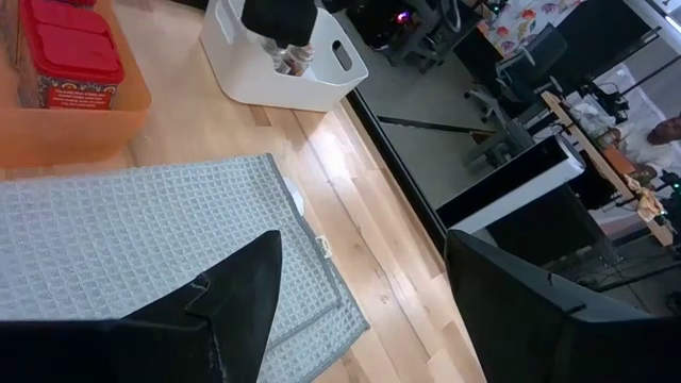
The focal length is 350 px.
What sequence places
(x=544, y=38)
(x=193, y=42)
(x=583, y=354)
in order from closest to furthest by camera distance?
(x=583, y=354)
(x=193, y=42)
(x=544, y=38)

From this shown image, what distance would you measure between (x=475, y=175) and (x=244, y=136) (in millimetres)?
3063

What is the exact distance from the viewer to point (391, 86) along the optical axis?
3.057m

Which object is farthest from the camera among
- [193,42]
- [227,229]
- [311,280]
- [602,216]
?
[602,216]

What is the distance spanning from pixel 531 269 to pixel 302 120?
16.52 inches

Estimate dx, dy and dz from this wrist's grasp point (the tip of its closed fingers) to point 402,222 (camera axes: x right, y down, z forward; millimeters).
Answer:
(78, 29, 375)

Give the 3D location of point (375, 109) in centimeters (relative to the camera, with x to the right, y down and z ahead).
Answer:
(27.1, -60.1, 262.8)

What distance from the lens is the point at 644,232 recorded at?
2.379 meters

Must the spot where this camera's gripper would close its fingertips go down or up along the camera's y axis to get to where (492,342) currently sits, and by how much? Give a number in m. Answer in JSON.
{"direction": "down", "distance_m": 0.018}

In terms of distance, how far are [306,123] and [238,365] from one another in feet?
1.396

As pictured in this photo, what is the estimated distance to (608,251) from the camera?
7.544 ft

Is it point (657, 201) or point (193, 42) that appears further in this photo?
point (657, 201)

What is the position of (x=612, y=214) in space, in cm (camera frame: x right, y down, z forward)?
(193.6, 18.3, 243.6)

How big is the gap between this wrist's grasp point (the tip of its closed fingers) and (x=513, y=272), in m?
0.043

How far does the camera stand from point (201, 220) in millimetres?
295

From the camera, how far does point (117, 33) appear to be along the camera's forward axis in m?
0.271

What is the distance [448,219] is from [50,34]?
144.1cm

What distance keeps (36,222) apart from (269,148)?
0.740ft

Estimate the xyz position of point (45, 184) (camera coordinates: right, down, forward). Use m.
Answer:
(-0.201, -0.003, 0.235)

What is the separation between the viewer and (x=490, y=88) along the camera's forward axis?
429.2cm

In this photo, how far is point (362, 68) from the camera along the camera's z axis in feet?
1.625

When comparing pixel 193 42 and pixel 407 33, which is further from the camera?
pixel 407 33

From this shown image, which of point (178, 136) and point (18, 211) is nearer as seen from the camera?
point (18, 211)

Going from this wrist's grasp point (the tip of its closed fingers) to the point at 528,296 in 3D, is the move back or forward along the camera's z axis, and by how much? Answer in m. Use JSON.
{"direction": "back", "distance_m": 0.040}

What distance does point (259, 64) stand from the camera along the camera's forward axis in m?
0.372

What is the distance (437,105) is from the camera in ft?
11.504

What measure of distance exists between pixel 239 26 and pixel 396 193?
0.301 meters
